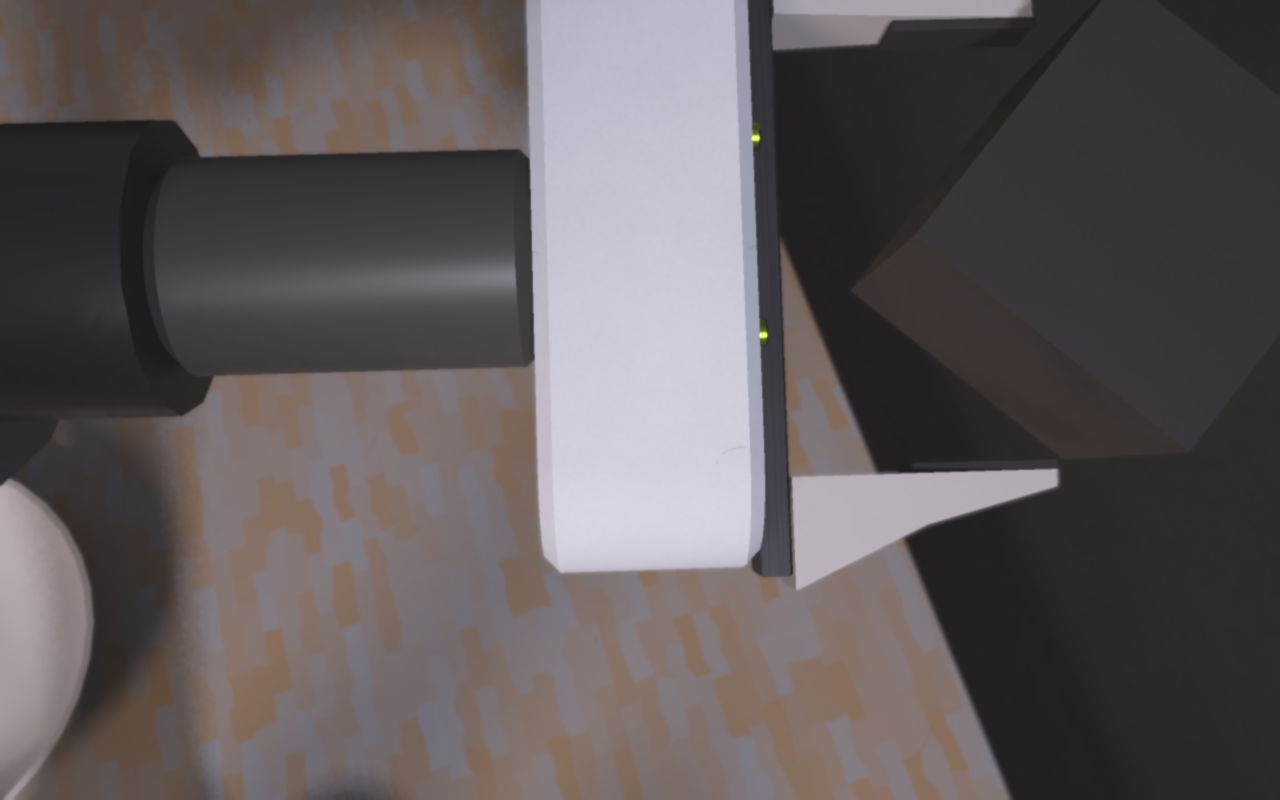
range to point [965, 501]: 22 centimeters
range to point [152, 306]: 21 centimeters
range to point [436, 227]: 21 centimeters
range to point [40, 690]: 55 centimeters
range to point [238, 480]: 60 centimeters
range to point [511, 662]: 56 centimeters
